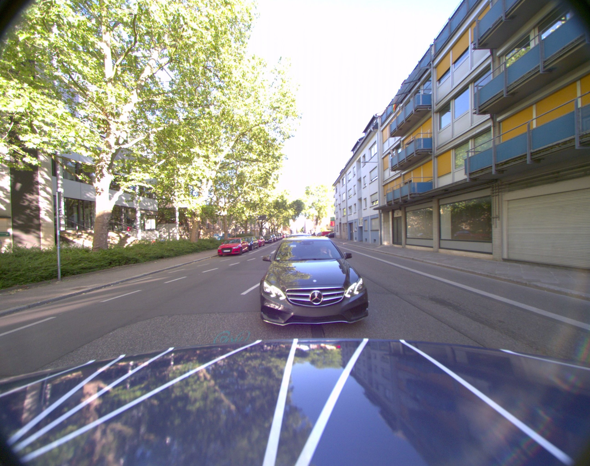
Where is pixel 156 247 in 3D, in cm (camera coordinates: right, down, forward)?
(-990, 87, 1468)

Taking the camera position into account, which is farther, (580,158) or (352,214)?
(352,214)

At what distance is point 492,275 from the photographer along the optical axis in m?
7.24

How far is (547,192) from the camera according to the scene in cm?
727

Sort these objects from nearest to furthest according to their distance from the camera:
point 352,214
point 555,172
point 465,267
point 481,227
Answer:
1. point 555,172
2. point 465,267
3. point 481,227
4. point 352,214

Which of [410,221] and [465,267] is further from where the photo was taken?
[410,221]

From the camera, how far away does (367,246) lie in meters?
21.8

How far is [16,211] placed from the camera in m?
12.3

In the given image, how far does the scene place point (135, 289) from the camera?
284 inches

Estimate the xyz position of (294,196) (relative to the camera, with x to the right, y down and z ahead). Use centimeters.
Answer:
(-38, -1048, 5632)

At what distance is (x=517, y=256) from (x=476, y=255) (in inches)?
73.5

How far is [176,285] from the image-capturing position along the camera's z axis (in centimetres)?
744

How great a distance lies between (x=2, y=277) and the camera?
637 cm

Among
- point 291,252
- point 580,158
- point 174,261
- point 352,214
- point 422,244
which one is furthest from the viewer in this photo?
point 352,214

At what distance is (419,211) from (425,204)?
1.39 metres

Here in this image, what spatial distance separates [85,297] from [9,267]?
3.08 meters

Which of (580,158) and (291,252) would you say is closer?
(291,252)

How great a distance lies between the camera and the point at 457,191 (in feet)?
35.8

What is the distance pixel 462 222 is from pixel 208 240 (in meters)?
23.9

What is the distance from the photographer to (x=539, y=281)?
20.4 ft

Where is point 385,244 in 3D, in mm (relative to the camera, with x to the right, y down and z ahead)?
(9067, 955, 20908)

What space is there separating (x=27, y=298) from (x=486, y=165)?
52.3 feet

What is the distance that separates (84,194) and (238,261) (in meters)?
20.0
